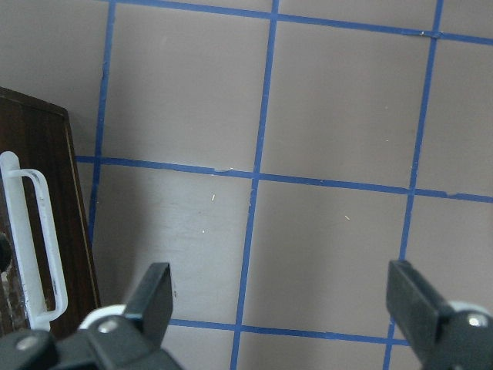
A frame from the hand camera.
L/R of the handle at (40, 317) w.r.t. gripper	left
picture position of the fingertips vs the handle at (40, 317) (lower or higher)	higher
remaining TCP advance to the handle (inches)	7
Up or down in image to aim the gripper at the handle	down
